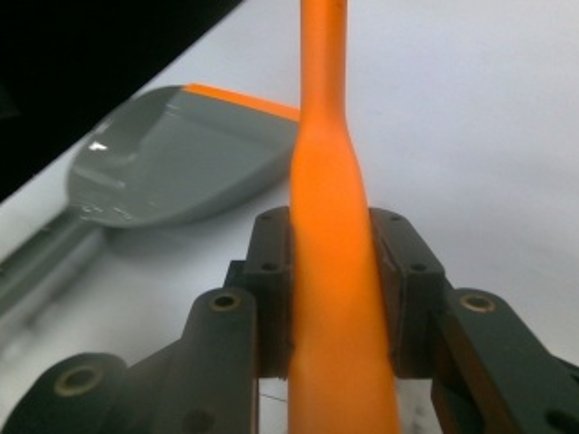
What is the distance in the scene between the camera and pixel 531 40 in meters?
0.243

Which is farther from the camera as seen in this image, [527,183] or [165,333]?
[165,333]

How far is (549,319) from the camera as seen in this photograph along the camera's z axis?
147 mm

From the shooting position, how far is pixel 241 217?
0.239 m

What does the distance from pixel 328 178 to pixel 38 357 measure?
0.731ft

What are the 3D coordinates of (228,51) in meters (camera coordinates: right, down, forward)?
(-0.059, -0.163, 0.386)

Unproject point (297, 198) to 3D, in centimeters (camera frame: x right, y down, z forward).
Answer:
(0.2, -0.5, 9.7)

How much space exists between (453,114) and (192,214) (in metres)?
0.162

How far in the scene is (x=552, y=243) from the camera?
0.164 meters

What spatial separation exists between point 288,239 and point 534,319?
11.4 centimetres

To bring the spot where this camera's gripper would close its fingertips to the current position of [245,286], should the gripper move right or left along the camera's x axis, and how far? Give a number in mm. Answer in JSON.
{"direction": "left", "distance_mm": 19}

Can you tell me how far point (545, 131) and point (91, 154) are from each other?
0.297 metres

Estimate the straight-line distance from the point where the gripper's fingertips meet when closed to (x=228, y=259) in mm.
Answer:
120

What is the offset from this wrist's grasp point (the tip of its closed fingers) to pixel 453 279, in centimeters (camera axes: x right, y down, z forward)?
(6.1, 2.1, 5.7)

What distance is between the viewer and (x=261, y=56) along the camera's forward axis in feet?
1.166

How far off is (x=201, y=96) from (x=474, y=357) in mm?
321

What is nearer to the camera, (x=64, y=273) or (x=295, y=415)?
(x=295, y=415)

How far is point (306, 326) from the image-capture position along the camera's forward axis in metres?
0.080

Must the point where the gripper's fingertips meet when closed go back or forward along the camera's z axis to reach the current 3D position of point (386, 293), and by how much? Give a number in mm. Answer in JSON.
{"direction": "back", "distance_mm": 29}

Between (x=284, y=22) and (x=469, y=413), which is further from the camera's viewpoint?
(x=284, y=22)

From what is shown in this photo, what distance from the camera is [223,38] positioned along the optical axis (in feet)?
1.341

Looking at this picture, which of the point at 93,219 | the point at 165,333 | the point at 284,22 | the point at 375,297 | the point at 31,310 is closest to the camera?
the point at 375,297

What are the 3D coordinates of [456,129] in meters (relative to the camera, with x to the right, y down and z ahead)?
(0.095, -0.050, 0.221)

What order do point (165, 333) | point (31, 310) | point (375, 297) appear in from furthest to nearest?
point (31, 310) > point (165, 333) > point (375, 297)

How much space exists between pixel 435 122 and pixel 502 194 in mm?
65

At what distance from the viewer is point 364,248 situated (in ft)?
0.294

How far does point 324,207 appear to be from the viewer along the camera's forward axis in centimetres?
9.3
